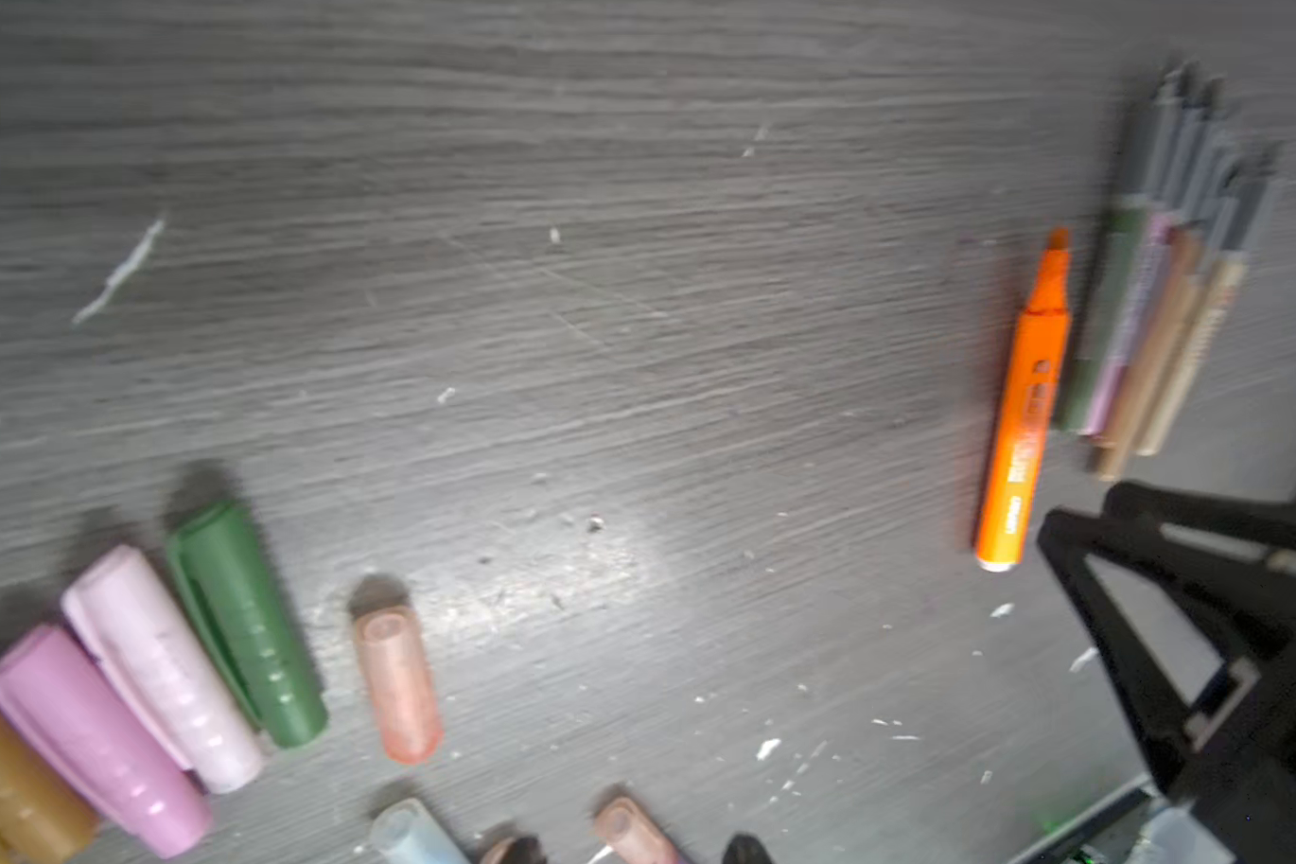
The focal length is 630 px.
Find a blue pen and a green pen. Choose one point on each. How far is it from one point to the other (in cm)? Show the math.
Blue pen: at (408, 835), depth ≈ 17.7 cm
Green pen: at (231, 598), depth ≈ 13.3 cm
Gap across the image ≈ 7.1 cm
Depth gap = 17.7 - 13.3 = 4.4 cm
Distance = √(gap across the image² + depth gap²) = √(7.1² + 4.4²) = 8.4 cm
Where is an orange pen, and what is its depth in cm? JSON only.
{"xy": [1044, 322], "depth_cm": 22.4}
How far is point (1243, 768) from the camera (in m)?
0.15
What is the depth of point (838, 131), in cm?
17.2
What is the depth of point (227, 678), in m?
0.14
